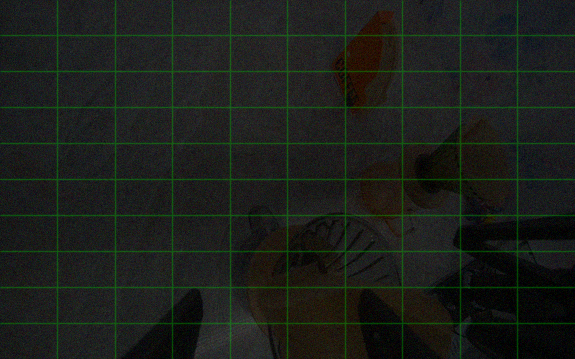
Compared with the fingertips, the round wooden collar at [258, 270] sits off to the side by 0.8 in to the left.
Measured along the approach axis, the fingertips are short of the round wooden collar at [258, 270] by 2.6 in.
